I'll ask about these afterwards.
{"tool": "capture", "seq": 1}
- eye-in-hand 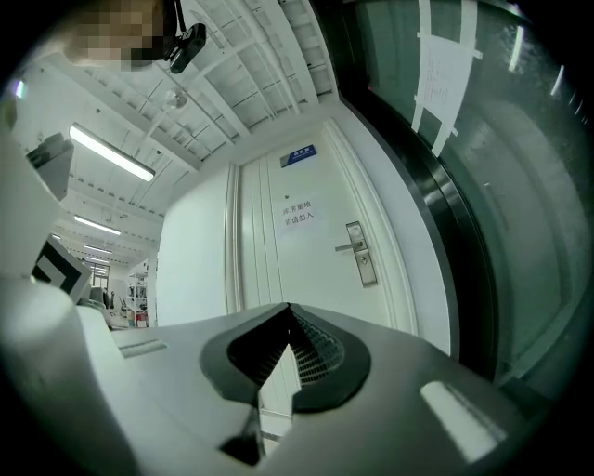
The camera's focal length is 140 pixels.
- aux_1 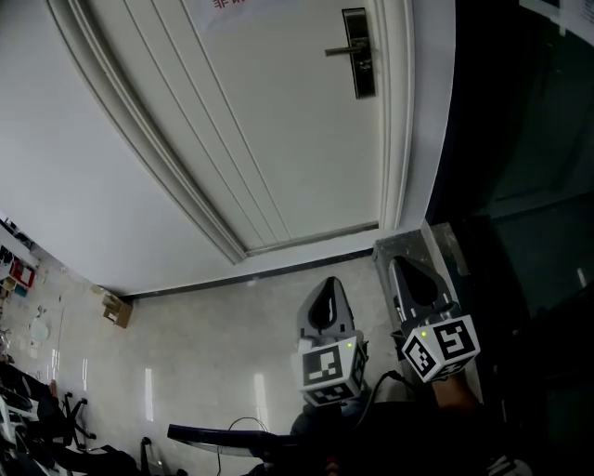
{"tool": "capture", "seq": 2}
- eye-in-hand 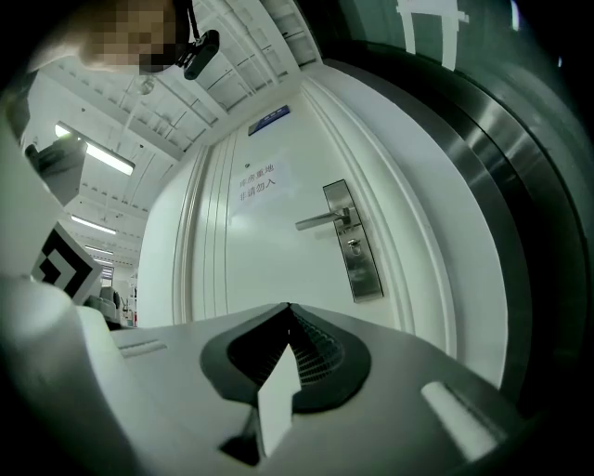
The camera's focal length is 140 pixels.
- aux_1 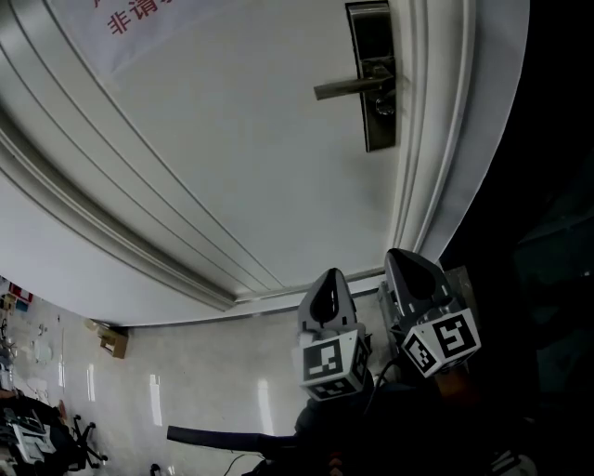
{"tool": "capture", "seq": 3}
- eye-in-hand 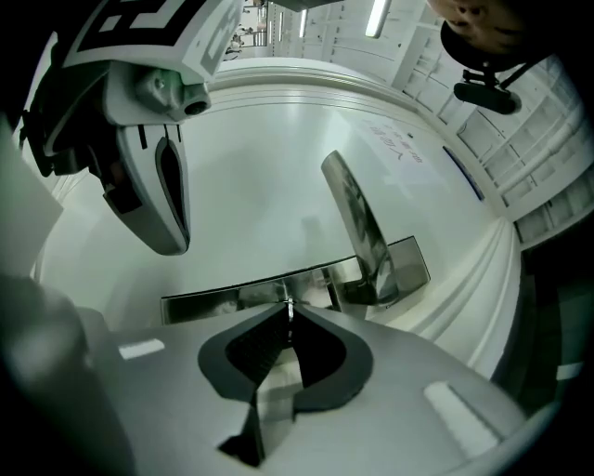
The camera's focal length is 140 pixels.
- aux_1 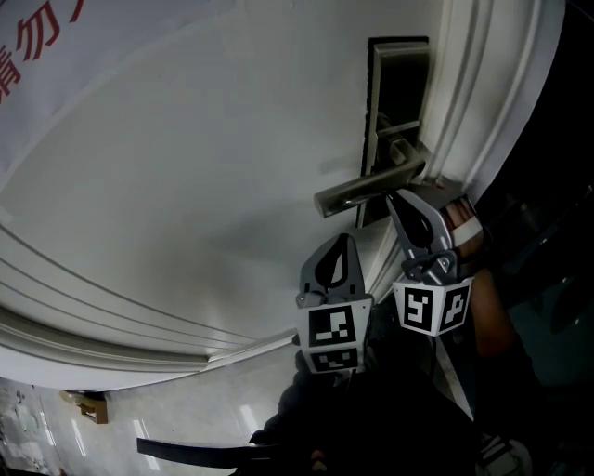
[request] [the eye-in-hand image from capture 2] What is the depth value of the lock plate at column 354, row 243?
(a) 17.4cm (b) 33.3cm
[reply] b
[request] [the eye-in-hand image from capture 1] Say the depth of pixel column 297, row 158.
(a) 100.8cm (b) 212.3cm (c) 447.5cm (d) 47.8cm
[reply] a
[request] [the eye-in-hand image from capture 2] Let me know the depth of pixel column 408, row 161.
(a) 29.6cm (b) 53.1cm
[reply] a
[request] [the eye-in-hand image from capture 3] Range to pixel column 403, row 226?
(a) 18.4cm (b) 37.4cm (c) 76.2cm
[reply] a
